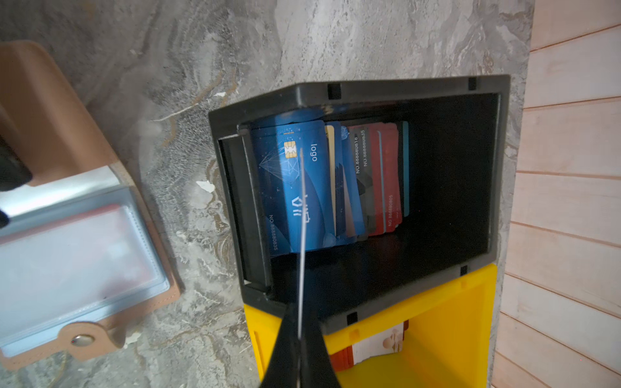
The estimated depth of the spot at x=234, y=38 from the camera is 152 millimeters.
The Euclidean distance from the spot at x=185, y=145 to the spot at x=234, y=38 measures 78 millimeters.
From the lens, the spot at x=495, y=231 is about 153 millimeters away.
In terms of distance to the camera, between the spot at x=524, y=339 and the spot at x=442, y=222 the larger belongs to the spot at x=524, y=339.
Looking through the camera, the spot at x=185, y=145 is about 152 millimeters away.
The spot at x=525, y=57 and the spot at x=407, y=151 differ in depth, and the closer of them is the spot at x=407, y=151.
